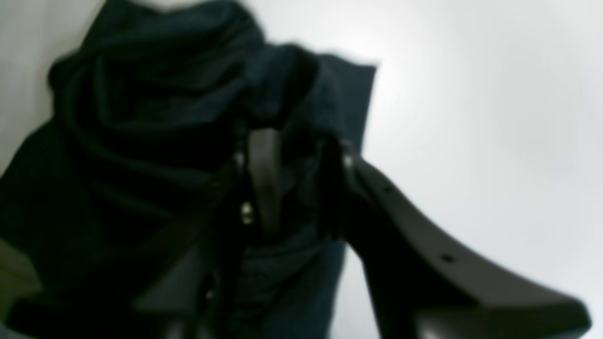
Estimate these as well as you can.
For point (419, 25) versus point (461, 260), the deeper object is point (419, 25).
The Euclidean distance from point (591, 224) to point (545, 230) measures 3.0 cm.
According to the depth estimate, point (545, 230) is 15.8 cm from the camera.
